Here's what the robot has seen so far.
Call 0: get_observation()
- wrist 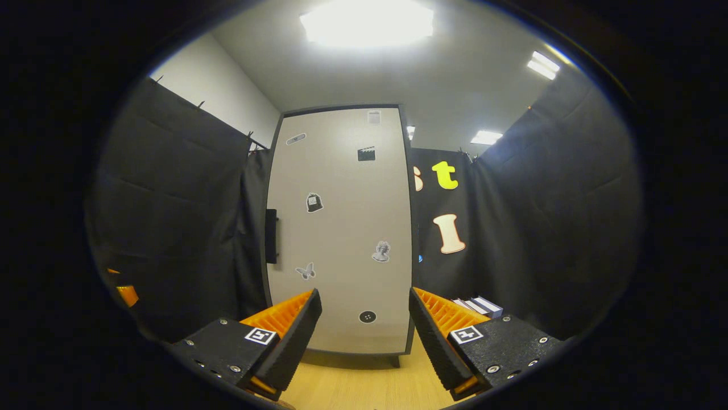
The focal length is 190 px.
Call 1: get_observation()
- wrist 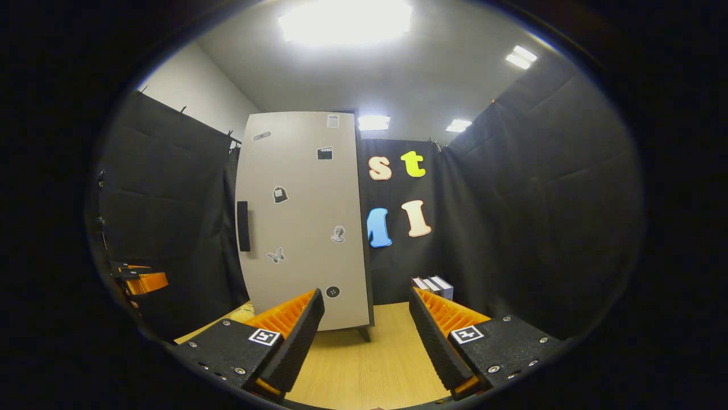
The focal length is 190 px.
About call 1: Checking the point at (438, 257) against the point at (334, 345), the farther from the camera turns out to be the point at (438, 257).
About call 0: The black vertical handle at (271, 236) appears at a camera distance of 0.38 m.
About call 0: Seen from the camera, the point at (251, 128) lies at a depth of 1.95 m.
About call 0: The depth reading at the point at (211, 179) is 0.95 m.
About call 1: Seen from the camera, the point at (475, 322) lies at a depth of 0.07 m.
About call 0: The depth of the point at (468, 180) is 1.25 m.
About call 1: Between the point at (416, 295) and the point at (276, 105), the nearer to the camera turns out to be the point at (416, 295).
